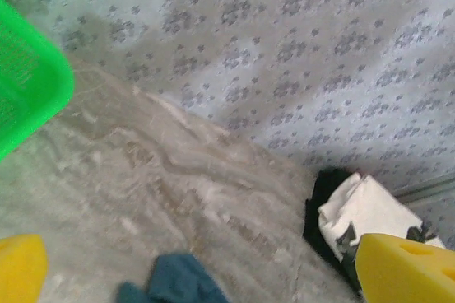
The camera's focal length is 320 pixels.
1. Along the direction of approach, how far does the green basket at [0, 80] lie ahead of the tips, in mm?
Approx. 351 mm.
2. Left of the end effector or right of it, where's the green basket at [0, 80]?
Left.
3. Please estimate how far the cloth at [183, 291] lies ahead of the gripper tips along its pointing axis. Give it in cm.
Approx. 23.6 cm.
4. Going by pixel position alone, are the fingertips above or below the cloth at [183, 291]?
Above.
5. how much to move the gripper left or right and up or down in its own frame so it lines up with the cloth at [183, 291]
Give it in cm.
Left: 2.0 cm, then down: 31.9 cm.
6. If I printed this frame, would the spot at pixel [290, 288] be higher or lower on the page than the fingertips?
Lower.
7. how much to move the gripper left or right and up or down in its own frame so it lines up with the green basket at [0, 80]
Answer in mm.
Left: 271 mm, then down: 54 mm.
